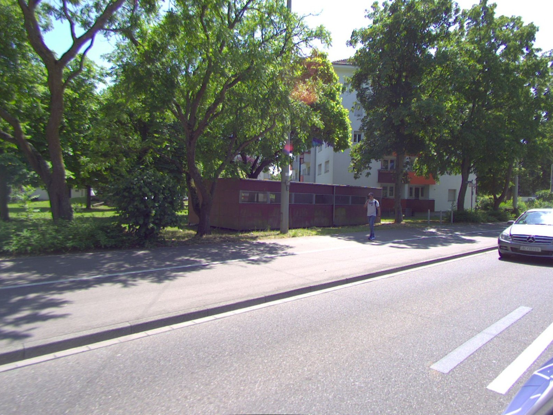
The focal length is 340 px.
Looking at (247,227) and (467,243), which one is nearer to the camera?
(467,243)

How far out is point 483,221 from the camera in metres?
24.5

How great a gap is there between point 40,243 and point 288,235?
754 centimetres

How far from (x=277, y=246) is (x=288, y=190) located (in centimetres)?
412

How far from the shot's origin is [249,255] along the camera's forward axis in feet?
27.7

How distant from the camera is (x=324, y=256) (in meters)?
8.71

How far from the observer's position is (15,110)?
8.10 metres

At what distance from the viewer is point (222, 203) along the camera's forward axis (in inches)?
626

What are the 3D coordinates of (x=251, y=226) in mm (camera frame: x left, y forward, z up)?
(1109, 15311, -817)

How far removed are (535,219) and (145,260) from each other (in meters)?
11.6

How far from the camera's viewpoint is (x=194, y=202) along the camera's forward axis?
1182cm

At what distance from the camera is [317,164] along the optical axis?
4157 cm

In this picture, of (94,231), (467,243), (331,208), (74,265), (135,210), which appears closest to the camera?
(74,265)

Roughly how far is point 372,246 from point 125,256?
7.18 m

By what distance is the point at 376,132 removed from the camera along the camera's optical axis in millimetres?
22186

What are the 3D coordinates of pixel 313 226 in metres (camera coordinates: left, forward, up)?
(-1.92, 18.02, -0.93)

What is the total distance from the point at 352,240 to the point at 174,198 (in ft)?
19.8

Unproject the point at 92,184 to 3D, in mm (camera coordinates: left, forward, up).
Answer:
(12693, 23364, 1520)

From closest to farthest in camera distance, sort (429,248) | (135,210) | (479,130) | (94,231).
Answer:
(94,231), (135,210), (429,248), (479,130)

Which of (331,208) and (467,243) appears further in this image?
(331,208)

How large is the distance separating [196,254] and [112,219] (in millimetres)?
2602

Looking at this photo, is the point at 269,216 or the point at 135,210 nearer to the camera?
the point at 135,210

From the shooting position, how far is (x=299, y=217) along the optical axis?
56.8 ft
